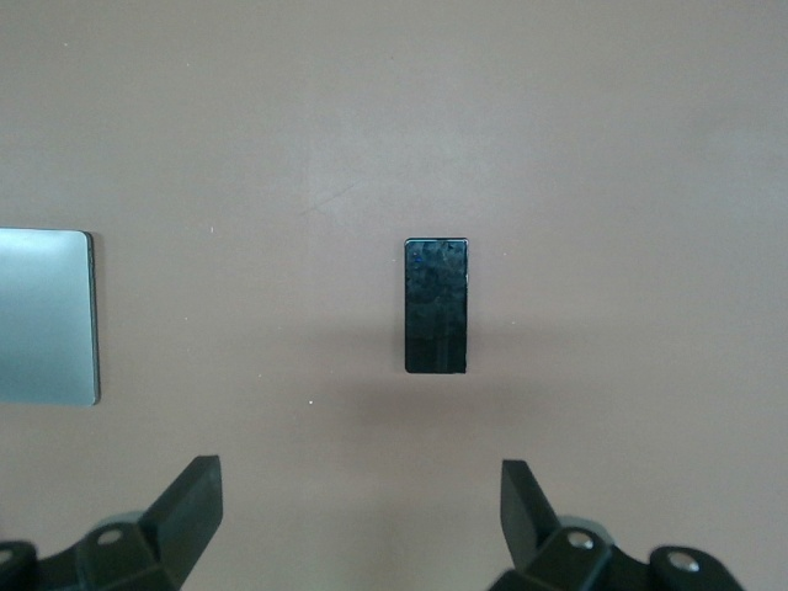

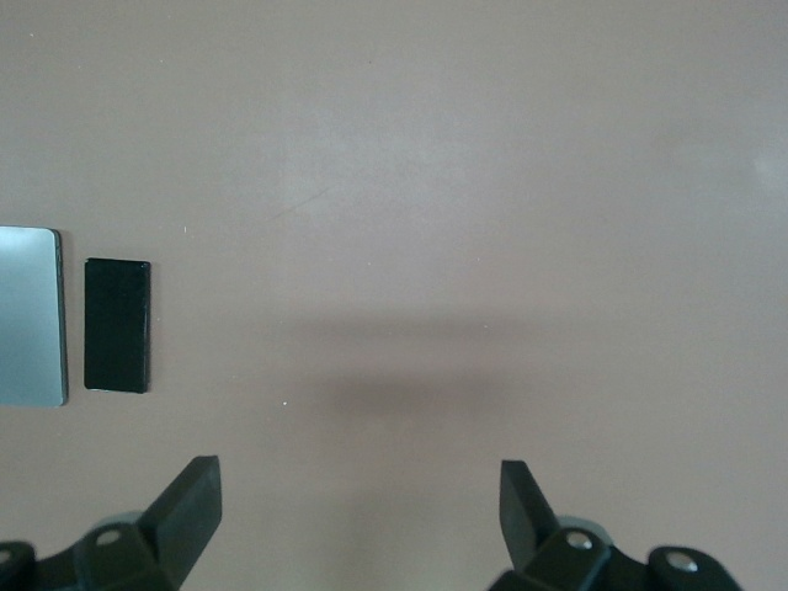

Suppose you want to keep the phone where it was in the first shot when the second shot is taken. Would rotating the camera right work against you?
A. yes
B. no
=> A
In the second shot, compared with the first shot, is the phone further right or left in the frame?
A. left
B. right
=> A
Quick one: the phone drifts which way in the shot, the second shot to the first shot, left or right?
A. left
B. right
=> B
